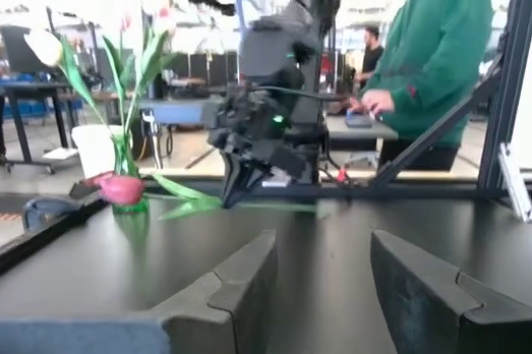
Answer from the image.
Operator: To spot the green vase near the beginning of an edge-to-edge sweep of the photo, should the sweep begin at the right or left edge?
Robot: left
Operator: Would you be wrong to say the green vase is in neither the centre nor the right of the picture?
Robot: no
